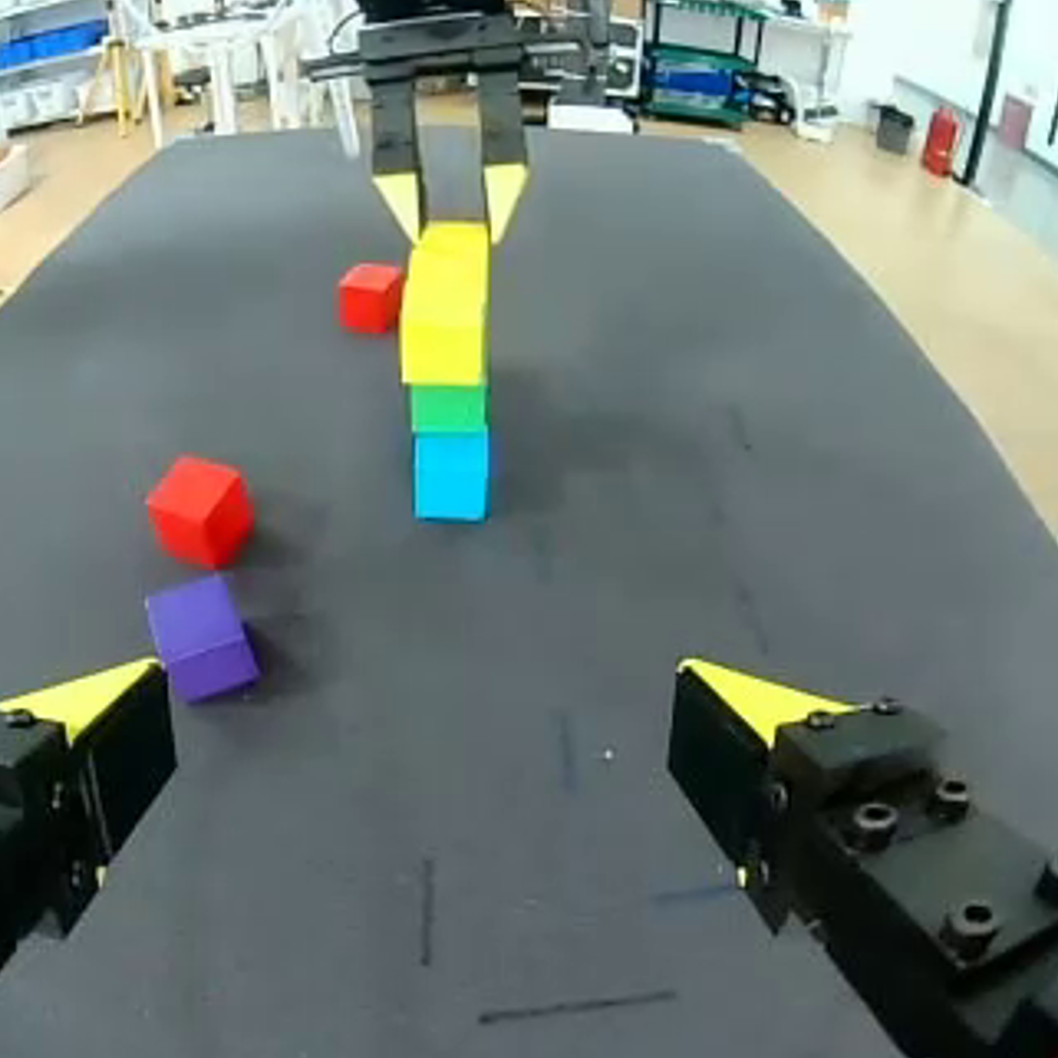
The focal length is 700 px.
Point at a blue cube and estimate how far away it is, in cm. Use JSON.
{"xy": [449, 482], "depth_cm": 28.9}
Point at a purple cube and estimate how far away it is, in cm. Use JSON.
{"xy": [196, 617], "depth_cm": 21.7}
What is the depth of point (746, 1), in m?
3.47
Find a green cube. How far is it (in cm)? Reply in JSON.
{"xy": [443, 410], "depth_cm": 27.9}
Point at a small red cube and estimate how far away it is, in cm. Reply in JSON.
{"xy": [370, 294], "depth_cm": 39.5}
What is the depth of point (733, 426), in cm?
34.4
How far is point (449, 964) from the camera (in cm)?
15.7
